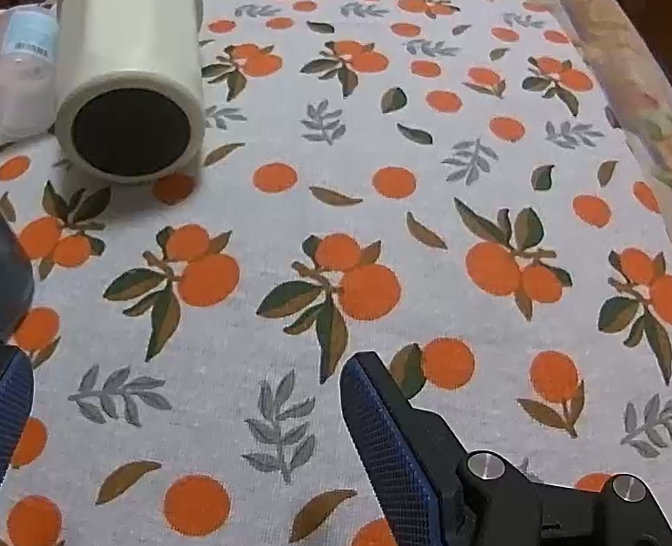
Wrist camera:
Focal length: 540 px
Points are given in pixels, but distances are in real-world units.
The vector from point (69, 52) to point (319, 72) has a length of 152 mm.
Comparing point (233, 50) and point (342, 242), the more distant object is point (233, 50).
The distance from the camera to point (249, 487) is 162 mm.
